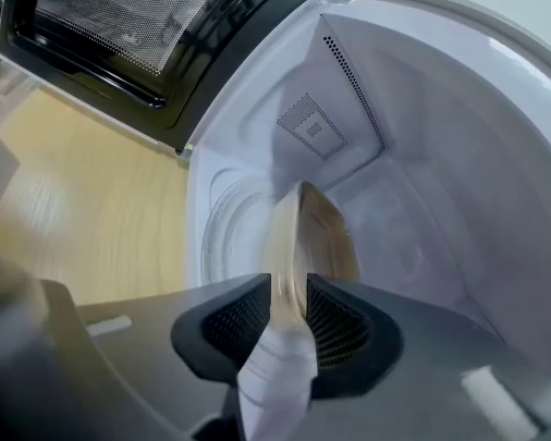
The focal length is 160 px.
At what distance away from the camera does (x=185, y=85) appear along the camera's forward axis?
0.118 metres

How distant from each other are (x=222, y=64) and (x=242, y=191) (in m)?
0.130

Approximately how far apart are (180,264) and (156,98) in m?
0.172

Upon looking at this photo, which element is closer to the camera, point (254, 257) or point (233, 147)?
point (254, 257)

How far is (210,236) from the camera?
0.449 feet

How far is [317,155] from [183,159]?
0.703 ft

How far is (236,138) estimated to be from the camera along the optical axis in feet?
0.570

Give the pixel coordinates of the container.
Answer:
(311, 240)

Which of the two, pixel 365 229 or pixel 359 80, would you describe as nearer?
pixel 359 80

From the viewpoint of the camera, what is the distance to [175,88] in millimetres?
119

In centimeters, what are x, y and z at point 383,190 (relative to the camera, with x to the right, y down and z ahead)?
(19.8, -5.2, 26.0)

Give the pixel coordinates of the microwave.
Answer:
(466, 195)

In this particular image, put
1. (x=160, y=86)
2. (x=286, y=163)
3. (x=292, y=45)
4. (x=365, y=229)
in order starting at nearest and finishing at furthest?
(x=292, y=45) → (x=160, y=86) → (x=286, y=163) → (x=365, y=229)

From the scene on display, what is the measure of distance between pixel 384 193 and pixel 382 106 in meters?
0.162

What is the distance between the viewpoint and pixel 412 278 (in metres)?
0.216

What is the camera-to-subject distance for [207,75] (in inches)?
4.42

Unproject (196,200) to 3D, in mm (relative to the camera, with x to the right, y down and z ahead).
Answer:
(-73, -17, 144)

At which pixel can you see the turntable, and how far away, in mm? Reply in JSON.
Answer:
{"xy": [218, 240], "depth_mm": 141}

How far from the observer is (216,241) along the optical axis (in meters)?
0.139

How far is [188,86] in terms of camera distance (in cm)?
11.9
